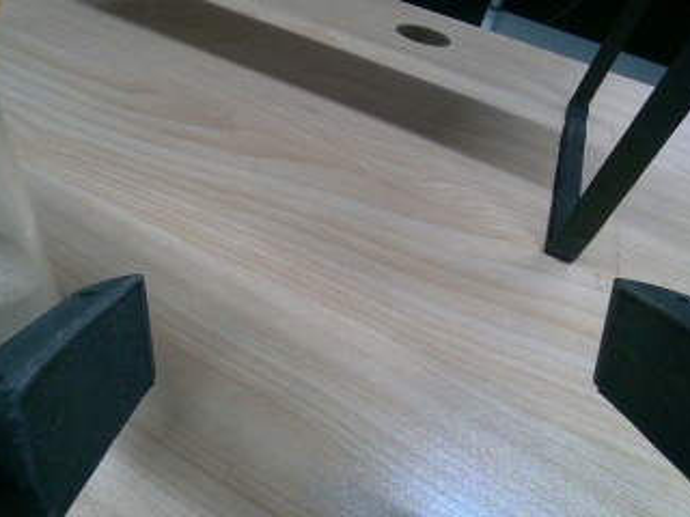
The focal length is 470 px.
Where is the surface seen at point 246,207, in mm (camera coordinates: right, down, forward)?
(-34, -18, 163)

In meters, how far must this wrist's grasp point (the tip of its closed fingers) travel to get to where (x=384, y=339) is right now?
0.03

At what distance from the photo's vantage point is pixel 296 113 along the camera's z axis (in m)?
0.22

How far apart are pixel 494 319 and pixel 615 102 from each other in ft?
0.89

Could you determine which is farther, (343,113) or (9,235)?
(343,113)

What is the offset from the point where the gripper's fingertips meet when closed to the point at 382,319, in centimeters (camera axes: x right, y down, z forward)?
(0.6, 1.2, 2.6)

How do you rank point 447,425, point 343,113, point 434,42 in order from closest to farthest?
point 447,425 < point 343,113 < point 434,42

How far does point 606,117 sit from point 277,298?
0.28m

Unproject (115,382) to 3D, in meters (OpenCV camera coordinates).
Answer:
(-0.037, 0.020, 0.075)

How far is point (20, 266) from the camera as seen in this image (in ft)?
0.26

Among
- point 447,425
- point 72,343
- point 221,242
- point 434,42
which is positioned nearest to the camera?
point 72,343

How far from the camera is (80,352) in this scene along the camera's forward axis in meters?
0.07

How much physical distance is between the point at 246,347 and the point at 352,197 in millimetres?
82

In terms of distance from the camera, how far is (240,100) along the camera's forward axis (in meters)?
0.22

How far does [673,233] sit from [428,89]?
0.492 feet

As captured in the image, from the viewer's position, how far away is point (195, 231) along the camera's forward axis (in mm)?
149

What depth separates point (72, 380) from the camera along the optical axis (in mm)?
63

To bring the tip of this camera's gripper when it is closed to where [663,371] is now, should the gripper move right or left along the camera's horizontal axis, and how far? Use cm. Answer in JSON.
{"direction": "right", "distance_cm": 4.3}

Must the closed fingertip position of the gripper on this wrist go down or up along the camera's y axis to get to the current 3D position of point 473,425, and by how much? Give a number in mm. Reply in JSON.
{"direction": "down", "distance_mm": 36}

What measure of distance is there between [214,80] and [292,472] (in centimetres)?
19.5

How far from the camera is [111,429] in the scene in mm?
74

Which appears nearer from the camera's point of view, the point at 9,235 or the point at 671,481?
the point at 9,235

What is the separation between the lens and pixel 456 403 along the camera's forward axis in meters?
0.12

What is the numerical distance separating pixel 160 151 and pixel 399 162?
10.0 cm

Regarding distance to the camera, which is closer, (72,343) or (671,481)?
(72,343)

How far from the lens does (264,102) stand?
0.740 ft

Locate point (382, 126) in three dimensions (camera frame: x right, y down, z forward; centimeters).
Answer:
(1.8, -6.6, 23.2)
